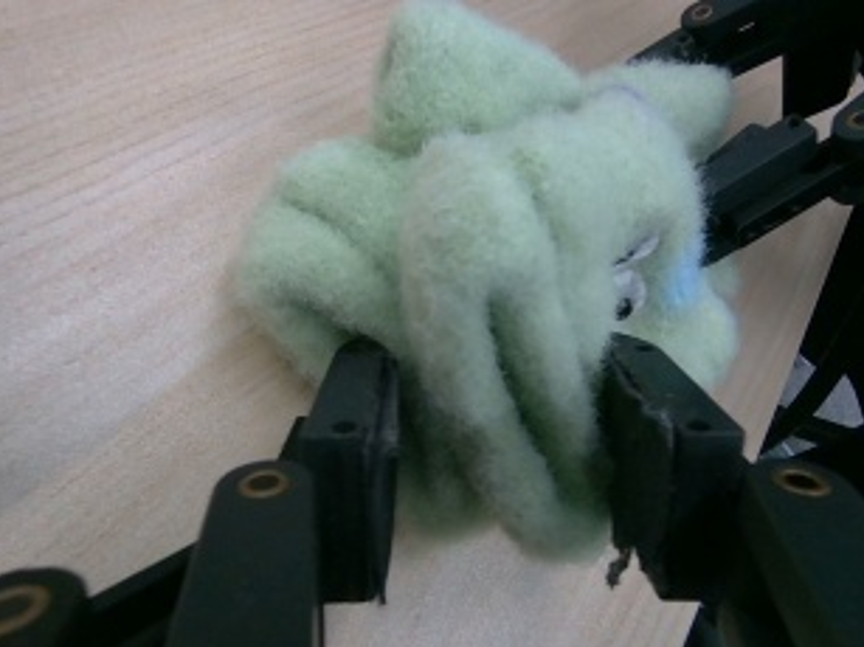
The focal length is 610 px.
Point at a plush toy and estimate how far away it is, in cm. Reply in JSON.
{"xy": [477, 234], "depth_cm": 7.6}
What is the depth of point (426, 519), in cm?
10.6
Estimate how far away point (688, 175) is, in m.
0.095
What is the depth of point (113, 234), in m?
0.099
